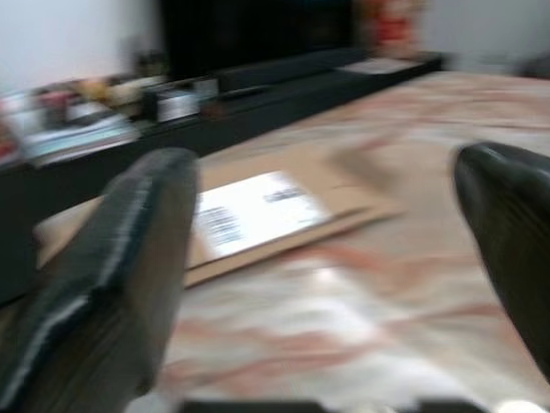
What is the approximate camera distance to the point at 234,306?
0.885 feet

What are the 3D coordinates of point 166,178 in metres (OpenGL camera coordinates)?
(-0.020, 0.005, -0.075)

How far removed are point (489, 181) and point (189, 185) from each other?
0.210 feet

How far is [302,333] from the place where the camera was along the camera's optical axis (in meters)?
0.245

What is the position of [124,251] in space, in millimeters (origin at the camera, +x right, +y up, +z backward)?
(-23, -7, -61)

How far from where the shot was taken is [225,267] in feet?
1.004

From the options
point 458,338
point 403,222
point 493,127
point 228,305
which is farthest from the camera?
point 493,127

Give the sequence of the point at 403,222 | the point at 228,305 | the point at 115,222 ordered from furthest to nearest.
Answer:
the point at 403,222 > the point at 228,305 > the point at 115,222

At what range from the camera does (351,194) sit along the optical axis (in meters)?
0.390

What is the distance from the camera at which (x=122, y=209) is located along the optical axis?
0.066m

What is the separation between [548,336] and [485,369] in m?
0.170

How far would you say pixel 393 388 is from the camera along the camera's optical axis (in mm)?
209

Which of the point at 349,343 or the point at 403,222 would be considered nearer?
the point at 349,343

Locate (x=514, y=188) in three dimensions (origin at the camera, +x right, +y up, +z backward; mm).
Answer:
(44, 3, -73)

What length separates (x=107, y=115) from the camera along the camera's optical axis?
3.417 feet

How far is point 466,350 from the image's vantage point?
8.91 inches

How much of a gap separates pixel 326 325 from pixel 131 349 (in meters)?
0.195

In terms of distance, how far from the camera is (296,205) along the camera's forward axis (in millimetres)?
360

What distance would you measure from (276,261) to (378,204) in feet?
0.382

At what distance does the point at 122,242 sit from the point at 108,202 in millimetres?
10

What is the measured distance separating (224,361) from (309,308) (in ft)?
0.209

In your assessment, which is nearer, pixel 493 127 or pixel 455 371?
pixel 455 371
